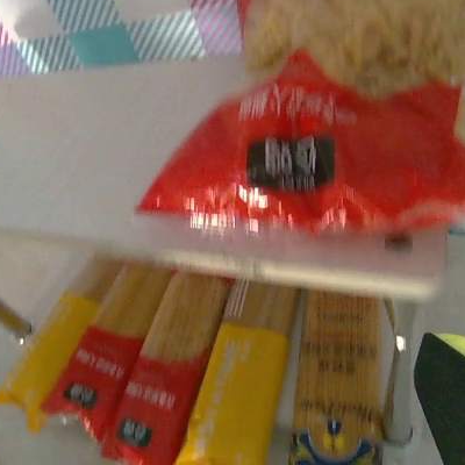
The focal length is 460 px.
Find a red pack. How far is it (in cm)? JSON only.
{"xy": [303, 154], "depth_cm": 21.3}
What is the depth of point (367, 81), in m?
0.246
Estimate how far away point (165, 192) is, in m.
0.254
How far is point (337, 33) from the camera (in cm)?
25.4
